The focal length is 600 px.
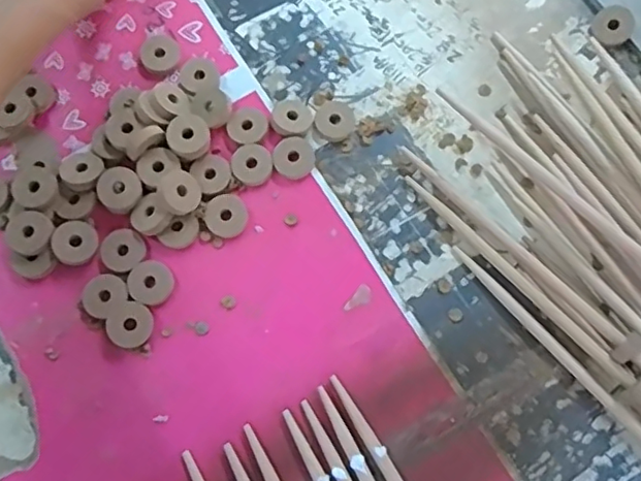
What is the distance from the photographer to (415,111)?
21.06 inches

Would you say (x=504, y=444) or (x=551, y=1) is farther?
(x=551, y=1)

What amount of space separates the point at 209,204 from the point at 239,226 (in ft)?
0.102

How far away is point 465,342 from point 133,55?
0.380 meters

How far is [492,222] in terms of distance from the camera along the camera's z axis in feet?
1.668

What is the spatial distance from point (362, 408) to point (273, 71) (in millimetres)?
300

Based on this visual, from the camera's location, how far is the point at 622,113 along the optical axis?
52.4 centimetres

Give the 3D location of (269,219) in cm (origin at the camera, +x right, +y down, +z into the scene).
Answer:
(-4.2, -1.8, 50.0)

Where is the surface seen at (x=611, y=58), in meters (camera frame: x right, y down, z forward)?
(0.263, -0.165, 0.546)

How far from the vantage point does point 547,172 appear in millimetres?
516

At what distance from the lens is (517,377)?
0.478 metres

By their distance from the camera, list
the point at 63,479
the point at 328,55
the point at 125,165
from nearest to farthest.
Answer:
1. the point at 63,479
2. the point at 125,165
3. the point at 328,55

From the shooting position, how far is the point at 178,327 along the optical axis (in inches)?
18.67

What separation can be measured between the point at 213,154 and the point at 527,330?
0.976 ft

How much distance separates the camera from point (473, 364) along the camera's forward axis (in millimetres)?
479

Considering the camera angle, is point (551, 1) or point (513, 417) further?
point (551, 1)

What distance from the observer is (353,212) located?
506mm

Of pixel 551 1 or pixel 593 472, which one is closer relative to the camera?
pixel 593 472

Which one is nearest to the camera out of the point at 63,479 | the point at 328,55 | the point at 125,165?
the point at 63,479

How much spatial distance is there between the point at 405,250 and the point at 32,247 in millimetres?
300

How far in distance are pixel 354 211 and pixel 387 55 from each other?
6.12 inches

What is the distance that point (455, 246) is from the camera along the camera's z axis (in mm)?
505

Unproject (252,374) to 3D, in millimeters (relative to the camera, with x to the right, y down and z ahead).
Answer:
(-53, 103, 464)
